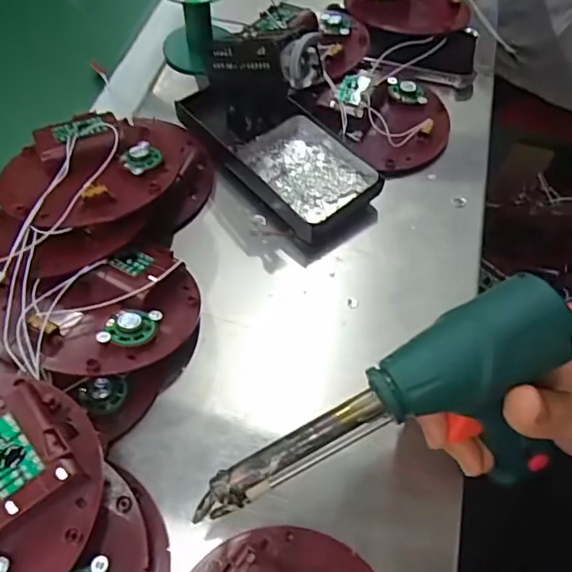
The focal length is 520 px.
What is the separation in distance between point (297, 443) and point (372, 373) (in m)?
0.044

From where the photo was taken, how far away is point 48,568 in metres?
0.223

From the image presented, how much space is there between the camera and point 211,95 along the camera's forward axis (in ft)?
1.366

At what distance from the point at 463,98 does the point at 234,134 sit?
0.737 ft

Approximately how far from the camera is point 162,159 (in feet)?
1.169

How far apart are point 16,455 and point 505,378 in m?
0.219

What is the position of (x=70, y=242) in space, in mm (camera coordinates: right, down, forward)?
(-135, -27, 323)

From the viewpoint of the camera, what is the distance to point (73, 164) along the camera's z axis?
0.343 metres

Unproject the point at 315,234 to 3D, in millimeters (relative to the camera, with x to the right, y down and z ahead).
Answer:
(21, -36, 372)

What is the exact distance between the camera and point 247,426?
0.572 meters

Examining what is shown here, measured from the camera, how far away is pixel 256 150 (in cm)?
41.1

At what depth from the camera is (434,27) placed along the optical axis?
487 mm

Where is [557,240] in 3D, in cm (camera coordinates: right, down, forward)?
(37.1, -6.1, 72.1)

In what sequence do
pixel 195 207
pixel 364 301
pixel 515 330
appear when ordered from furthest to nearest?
pixel 195 207 → pixel 364 301 → pixel 515 330

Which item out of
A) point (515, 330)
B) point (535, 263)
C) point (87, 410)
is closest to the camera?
point (515, 330)

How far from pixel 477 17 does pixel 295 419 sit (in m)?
0.443

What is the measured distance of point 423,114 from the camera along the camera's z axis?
449mm

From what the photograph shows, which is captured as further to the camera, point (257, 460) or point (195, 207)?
point (195, 207)

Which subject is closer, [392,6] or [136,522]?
[136,522]

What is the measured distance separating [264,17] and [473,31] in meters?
0.199

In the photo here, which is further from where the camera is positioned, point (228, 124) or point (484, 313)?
point (228, 124)

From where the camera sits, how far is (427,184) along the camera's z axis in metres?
0.422

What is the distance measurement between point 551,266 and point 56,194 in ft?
2.138
